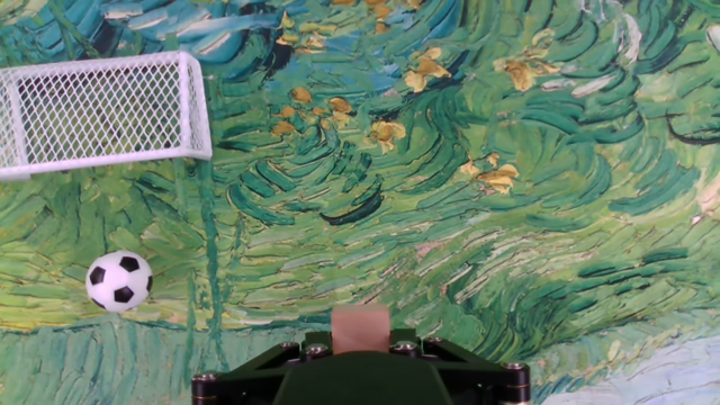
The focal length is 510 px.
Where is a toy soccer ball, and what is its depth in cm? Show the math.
Location: (118, 279)
Edges: (110, 253), (128, 309)
Apparent span = sqrt((128 - 110)**2 + (309 - 253)**2) = 59 px
Real span ~ 3.3 cm
Depth = focal length * real span / apparent span = 510 * 3.3 / 59 = 28.5 cm
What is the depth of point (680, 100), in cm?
33.7
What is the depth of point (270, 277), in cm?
32.3
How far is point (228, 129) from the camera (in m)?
0.32
